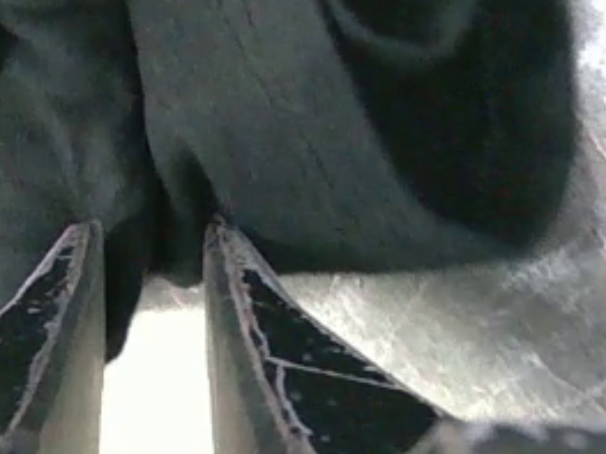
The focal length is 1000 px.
[INFO] pixel (577, 67) distance from lens: 12.2 centimeters.
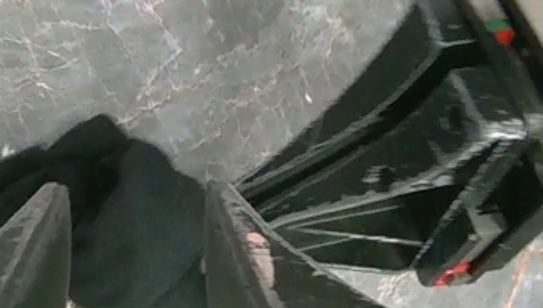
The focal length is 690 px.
[INFO] pixel (348, 171) distance from lens: 23.3 centimeters.
